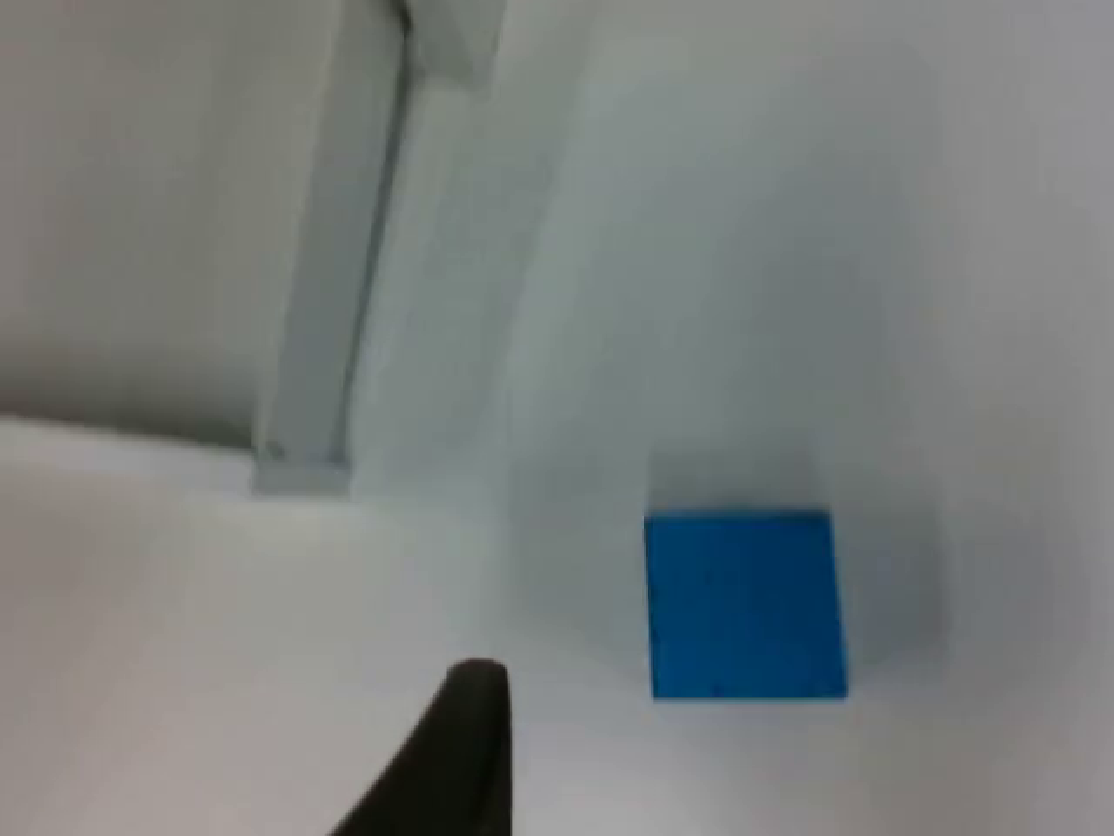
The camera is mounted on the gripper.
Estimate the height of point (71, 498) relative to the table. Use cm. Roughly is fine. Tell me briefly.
It's 0 cm up.
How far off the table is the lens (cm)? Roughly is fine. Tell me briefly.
It's 32 cm up.
